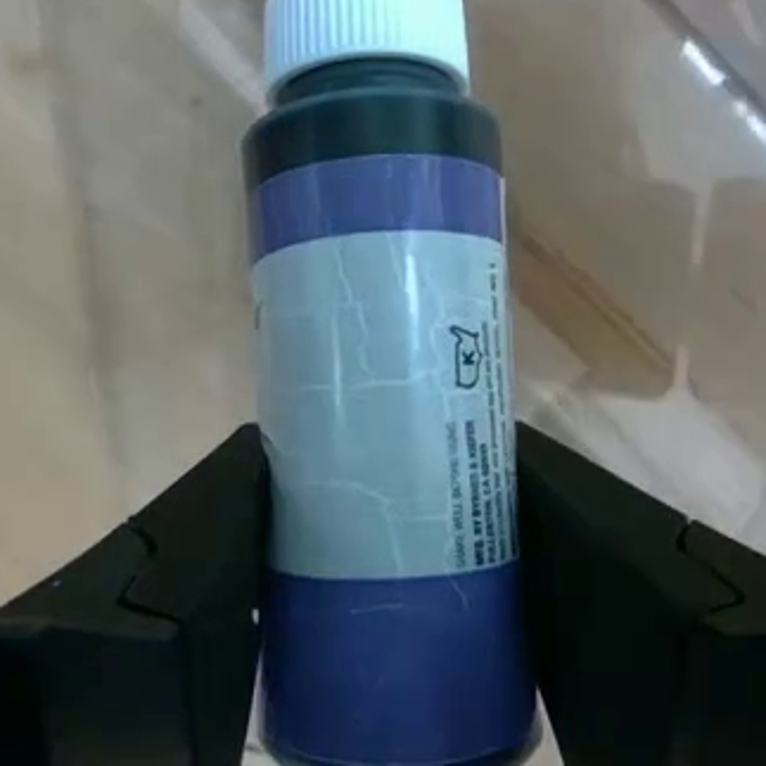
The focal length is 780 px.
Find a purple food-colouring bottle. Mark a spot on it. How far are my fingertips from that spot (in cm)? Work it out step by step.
Where the fingertips would meet: at (402, 471), depth ~ 10.9 cm
Purple food-colouring bottle: at (387, 340), depth ~ 8.7 cm
Ahead = object depth - fingertip depth = 8.7 - 10.9 = -2.2 cm
Right of the fingertips ~ -0.4 cm
Down from the fingertips ~ -1.8 cm
Straight-line distance = sqrt(ahead**2 + right**2 + down**2) = sqrt((-2.2)**2 + (-0.4)**2 + (-1.8)**2) = 2.9 cm
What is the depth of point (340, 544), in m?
0.086
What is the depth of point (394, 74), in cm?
9.4
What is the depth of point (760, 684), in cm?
5.3
